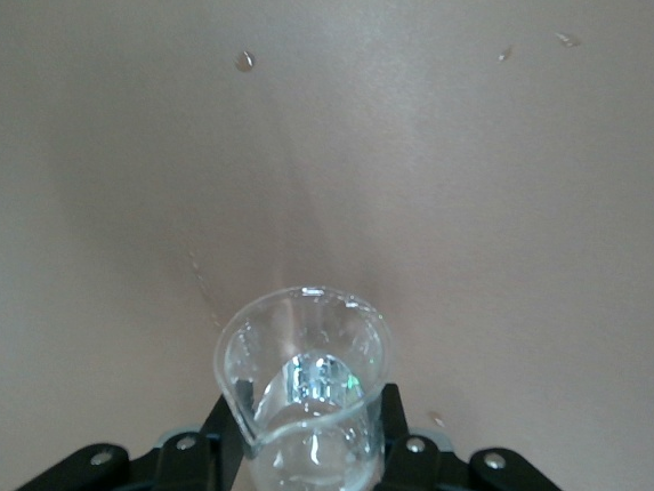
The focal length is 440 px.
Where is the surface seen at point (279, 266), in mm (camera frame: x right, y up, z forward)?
(-22, -10, 208)

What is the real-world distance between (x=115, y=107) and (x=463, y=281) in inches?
7.54

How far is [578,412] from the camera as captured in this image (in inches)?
7.27

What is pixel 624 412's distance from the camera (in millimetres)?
182

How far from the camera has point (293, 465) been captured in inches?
5.45

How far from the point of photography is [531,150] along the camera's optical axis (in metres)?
0.196

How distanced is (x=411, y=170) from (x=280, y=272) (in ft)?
0.253

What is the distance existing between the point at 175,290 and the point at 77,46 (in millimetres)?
139

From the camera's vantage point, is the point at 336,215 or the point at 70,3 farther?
the point at 70,3

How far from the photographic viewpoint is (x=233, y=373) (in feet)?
0.509

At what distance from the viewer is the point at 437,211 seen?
20.0 cm

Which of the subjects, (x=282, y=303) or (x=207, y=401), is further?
(x=207, y=401)

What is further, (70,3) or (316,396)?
(70,3)

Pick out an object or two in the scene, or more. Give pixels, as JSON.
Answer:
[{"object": "small clear beaker", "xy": [304, 386]}]

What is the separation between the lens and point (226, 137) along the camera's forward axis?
0.712ft

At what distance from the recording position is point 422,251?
0.199 metres

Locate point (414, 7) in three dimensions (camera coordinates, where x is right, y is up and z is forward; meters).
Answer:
(0.042, 0.114, 0.208)

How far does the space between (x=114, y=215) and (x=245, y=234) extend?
0.068 meters
